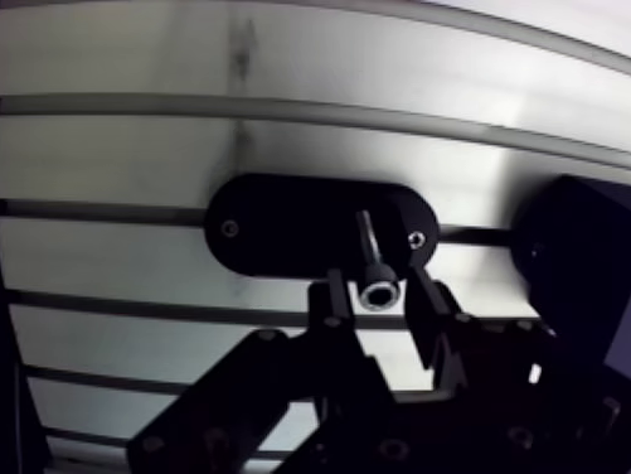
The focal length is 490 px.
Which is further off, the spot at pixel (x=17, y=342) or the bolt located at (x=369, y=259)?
spot at pixel (x=17, y=342)
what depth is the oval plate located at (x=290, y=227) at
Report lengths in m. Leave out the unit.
0.207
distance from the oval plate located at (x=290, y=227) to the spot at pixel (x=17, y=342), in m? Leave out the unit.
0.170
